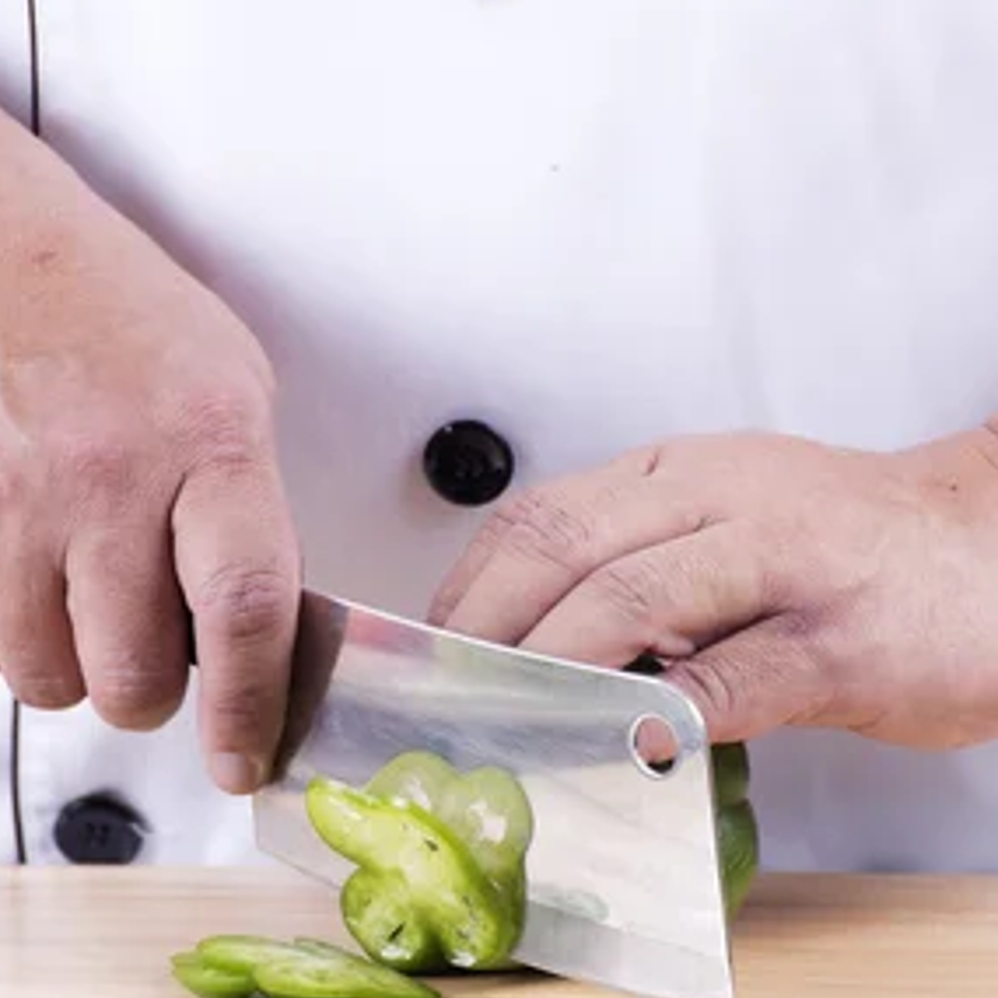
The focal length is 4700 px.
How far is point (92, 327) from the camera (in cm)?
128.9
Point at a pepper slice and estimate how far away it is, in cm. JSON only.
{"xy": [295, 975], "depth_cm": 125.4}
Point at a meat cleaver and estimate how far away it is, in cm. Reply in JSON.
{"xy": [565, 772], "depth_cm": 126.1}
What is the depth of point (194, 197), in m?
1.369
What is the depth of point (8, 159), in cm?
132.6
